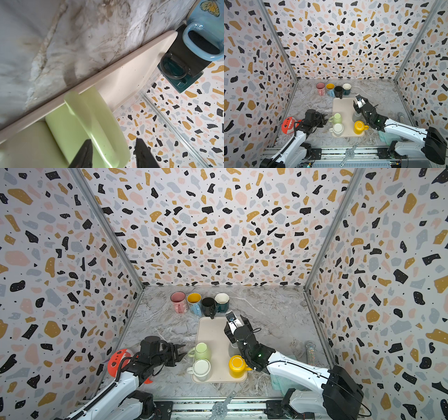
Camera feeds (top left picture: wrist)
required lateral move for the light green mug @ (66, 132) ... Left
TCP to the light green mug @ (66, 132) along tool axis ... 3.9 centimeters
